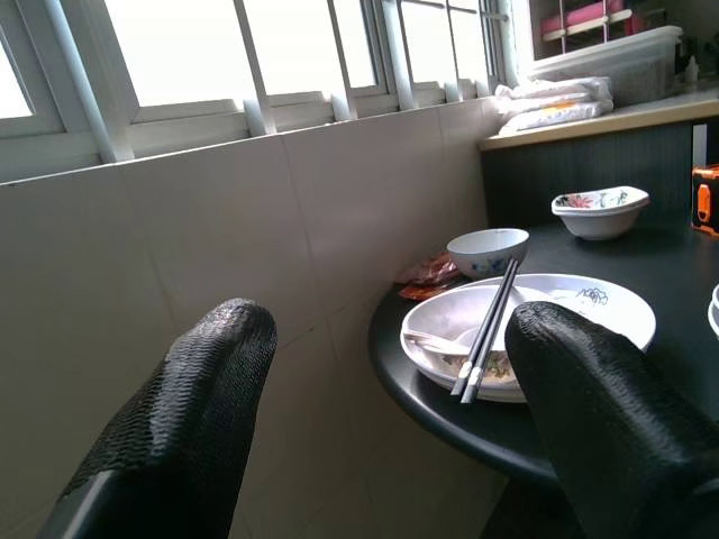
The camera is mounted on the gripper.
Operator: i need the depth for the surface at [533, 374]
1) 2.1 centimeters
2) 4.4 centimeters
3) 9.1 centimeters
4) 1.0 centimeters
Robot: 3
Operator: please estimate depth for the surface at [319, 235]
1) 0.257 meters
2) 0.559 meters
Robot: 2
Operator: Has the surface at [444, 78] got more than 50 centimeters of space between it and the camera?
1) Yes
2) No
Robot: 1
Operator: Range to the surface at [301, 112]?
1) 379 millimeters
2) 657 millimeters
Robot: 2
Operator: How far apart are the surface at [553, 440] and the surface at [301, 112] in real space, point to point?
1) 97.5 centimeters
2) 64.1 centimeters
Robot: 2
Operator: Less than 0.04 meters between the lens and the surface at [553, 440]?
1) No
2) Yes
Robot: 1
